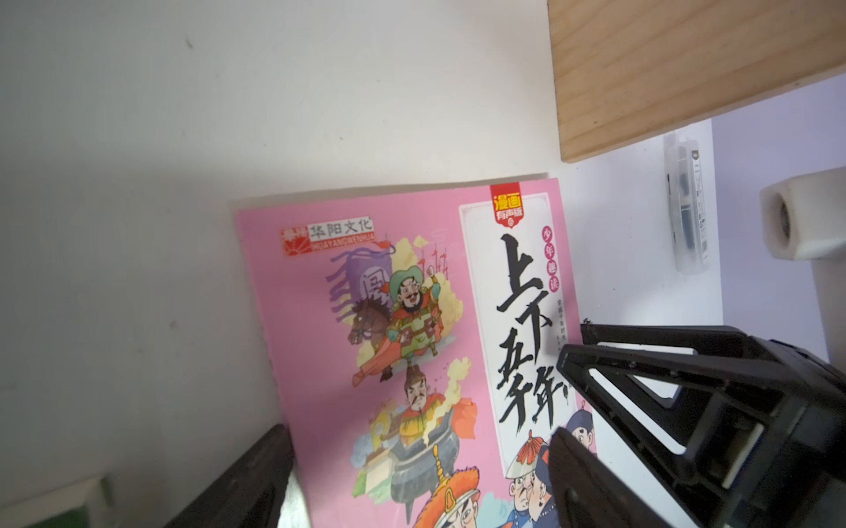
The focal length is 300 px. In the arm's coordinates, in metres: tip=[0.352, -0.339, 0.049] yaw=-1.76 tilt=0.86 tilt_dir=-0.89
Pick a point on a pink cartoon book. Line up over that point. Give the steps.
Pink cartoon book: pixel (415, 294)
Going straight down, the gripper lands at: (387, 420)
Offset right in the picture ≈ 0.011 m
Offset up in the picture ≈ 0.045 m
Picture right, in the arm's axes = (cos(yaw), sin(yaw)) = (cos(-1.76), sin(-1.76)) = (-0.188, -0.982)
Picture up, in the arm's axes = (-sin(yaw), cos(yaw)) = (0.982, -0.188)
Move = offset right × picture right + offset up × picture up = 0.011 × (-0.188, -0.982) + 0.045 × (0.982, -0.188) = (0.042, -0.019) m
Goal = tip + move = (0.352, -0.339) + (0.042, -0.019) = (0.394, -0.358) m
Distance to move = √(0.042² + (-0.019)²) = 0.046 m
Lined up already (within 0.02 m)? 0.046 ≥ 0.02, so no
